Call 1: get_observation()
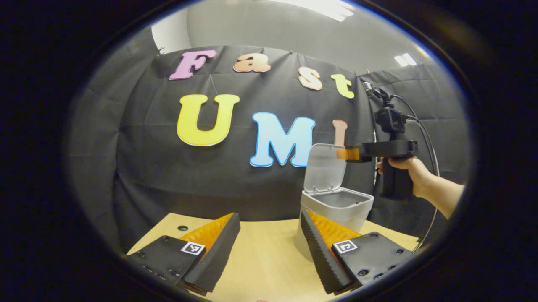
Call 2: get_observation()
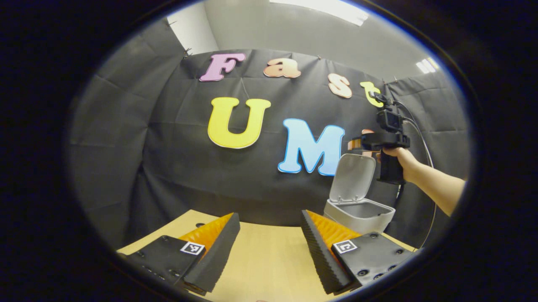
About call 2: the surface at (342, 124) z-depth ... 78 cm
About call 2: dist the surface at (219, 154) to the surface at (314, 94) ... 75 cm
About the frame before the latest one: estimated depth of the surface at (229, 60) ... 71 cm
